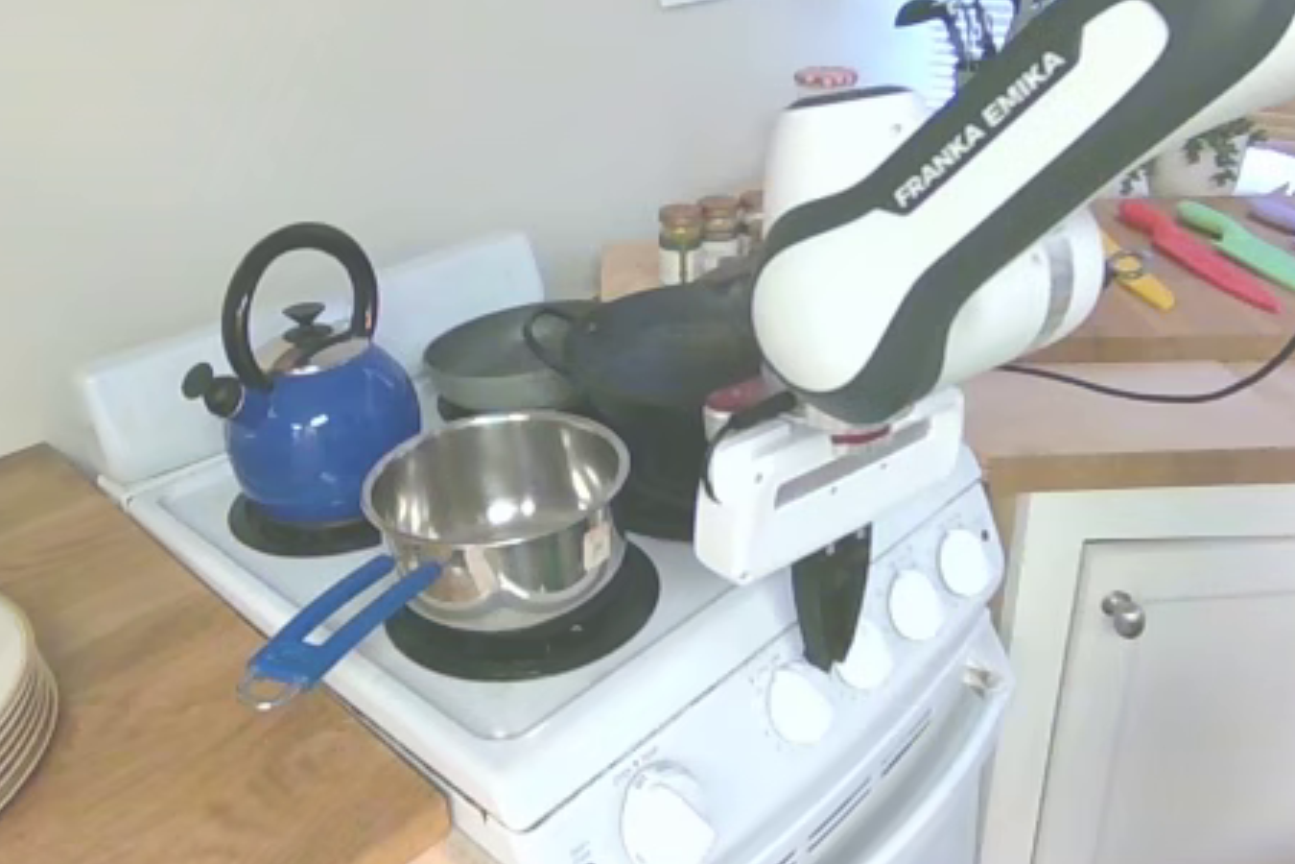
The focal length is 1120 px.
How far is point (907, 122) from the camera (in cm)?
55.4
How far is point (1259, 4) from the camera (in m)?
0.346
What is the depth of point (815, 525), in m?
0.635
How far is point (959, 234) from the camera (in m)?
0.426
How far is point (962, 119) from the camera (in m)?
0.418
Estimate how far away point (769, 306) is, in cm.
49.2
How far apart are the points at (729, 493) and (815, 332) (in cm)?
15.2
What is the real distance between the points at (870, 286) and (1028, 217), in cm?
6.8
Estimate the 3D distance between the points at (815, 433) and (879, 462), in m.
0.065
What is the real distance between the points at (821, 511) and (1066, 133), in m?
0.298
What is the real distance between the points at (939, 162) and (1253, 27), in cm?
10.9
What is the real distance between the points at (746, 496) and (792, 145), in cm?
18.5
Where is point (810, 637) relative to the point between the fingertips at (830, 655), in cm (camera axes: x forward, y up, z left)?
-0.4, 1.2, 1.4
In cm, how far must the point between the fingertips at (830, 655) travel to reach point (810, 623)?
2.9
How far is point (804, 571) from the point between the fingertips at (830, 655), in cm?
6.9
